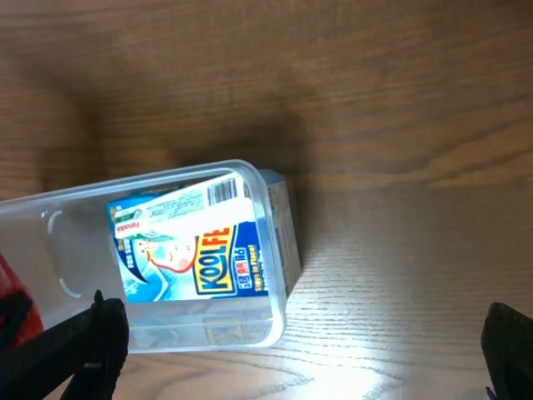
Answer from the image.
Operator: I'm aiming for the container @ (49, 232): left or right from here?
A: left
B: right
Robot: A
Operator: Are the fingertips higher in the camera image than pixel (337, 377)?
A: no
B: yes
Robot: B
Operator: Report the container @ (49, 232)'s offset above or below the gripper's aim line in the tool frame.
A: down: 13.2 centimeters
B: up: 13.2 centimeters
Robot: A
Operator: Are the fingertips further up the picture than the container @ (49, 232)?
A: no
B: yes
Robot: A
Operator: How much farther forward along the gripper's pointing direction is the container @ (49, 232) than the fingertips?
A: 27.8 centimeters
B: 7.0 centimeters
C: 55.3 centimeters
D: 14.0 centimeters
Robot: A
